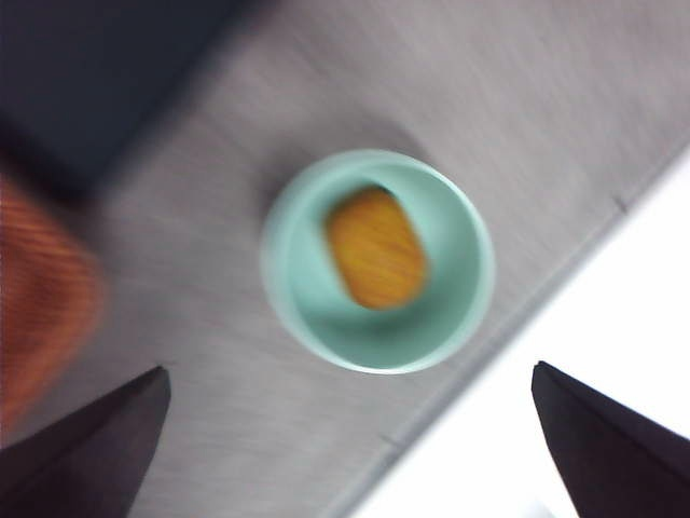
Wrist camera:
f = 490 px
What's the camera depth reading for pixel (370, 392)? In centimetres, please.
33.4cm
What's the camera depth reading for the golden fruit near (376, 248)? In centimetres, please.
28.2cm
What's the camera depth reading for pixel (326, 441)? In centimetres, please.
33.7cm
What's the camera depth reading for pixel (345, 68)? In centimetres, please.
31.3cm
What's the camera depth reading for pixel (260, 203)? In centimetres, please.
32.3cm
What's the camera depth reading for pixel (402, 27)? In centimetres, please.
31.0cm
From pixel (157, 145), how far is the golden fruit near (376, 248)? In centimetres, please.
15.9cm
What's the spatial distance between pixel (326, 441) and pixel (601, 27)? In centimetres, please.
32.4cm
